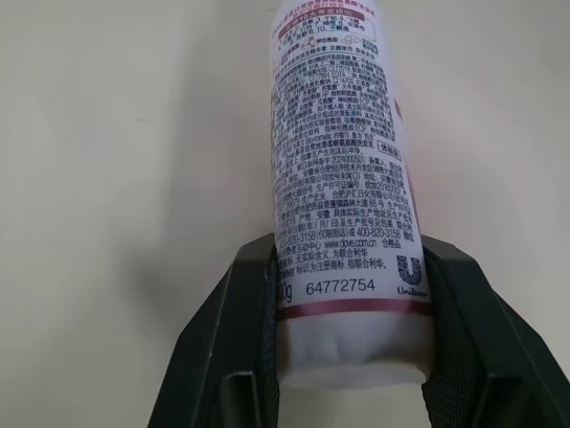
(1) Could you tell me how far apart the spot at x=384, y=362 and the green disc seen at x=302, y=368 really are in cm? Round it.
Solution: Not in the image.
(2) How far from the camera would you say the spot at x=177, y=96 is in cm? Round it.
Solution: 14
